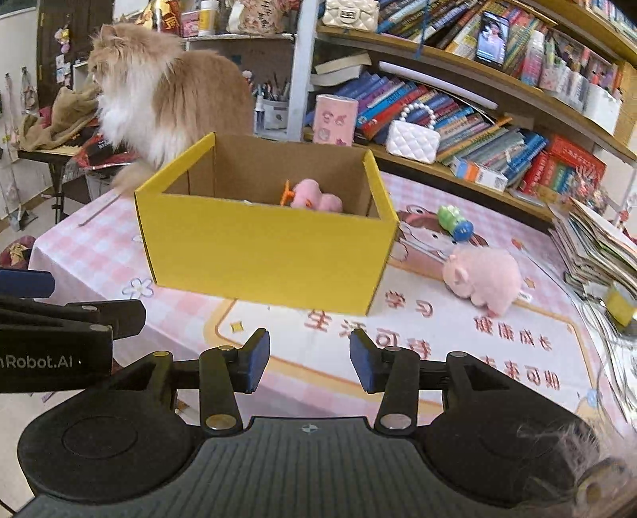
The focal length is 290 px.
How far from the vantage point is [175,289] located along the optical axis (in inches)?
12.45

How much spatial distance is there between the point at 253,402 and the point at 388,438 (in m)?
0.23

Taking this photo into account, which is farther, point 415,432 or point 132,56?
point 132,56

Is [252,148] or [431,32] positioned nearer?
[252,148]

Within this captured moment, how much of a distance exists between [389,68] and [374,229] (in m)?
0.58

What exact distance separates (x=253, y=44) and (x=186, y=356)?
1.08 metres

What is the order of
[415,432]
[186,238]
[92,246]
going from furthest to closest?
[92,246], [186,238], [415,432]

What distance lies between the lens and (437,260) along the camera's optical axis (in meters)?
0.42

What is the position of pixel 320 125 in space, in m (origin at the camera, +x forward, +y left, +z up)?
(0.581, -0.029, 0.294)

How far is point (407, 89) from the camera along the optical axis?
0.63m

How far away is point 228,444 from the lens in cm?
4.9

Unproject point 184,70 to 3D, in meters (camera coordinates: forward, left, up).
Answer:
(0.391, 0.206, 0.325)

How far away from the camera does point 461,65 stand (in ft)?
1.67

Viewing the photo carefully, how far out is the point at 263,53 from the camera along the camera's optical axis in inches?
34.12

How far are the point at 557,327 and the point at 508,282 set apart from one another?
161 millimetres

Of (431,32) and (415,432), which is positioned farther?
(431,32)

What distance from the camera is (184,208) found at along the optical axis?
24.8 centimetres

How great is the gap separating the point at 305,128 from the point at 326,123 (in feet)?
0.59

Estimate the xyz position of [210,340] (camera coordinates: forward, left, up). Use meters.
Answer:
(0.272, 0.093, -0.074)

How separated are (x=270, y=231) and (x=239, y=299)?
97 mm

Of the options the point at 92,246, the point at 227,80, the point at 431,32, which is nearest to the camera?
the point at 92,246

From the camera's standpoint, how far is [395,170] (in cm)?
70.1

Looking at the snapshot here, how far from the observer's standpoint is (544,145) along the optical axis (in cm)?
55.1
